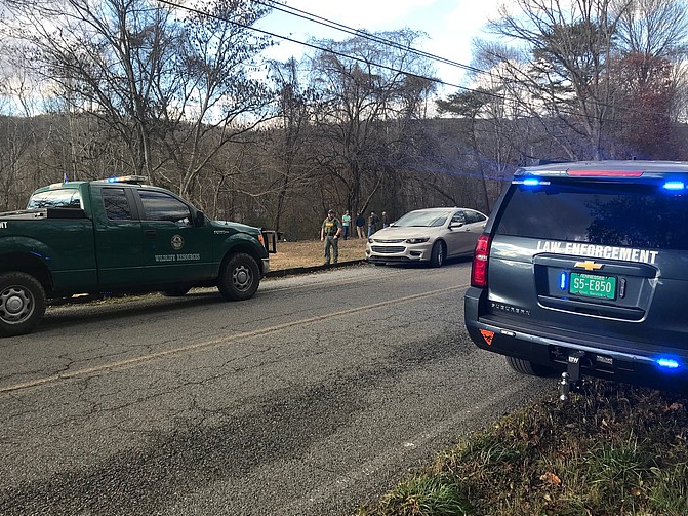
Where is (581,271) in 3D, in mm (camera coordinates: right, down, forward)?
(1575, 87, 3730)

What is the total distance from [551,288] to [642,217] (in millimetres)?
724

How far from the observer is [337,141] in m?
34.9

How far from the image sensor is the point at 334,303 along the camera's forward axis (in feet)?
29.5

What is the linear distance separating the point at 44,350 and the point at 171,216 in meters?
3.01

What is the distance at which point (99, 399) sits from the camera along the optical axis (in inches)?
178

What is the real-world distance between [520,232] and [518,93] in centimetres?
3787

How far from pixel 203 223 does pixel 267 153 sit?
78.1 ft

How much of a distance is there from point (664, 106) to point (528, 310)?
44768 millimetres

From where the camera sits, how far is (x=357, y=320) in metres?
7.60

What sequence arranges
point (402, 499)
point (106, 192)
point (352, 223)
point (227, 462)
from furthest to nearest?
point (352, 223) → point (106, 192) → point (227, 462) → point (402, 499)

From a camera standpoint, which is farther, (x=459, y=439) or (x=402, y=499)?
(x=459, y=439)

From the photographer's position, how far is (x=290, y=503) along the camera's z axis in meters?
3.01

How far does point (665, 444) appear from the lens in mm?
3625

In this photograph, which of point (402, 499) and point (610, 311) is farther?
point (610, 311)

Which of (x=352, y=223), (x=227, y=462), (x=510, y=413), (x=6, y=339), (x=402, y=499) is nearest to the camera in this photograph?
(x=402, y=499)

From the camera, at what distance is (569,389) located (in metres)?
4.13

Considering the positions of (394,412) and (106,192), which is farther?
(106,192)

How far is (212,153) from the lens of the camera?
68.1ft

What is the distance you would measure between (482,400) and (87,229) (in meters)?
5.59

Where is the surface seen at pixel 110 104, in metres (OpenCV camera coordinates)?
(-7.90, -5.20, 18.32)

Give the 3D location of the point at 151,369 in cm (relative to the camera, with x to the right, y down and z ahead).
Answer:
(-187, 108, 533)

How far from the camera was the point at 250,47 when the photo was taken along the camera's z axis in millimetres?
19381
